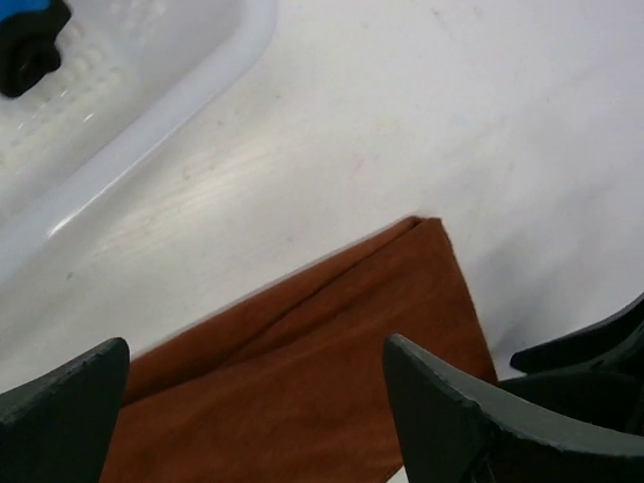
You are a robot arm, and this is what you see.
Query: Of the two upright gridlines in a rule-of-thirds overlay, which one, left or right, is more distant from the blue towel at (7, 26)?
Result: Right
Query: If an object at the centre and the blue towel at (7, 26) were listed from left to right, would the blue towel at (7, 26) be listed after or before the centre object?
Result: Before
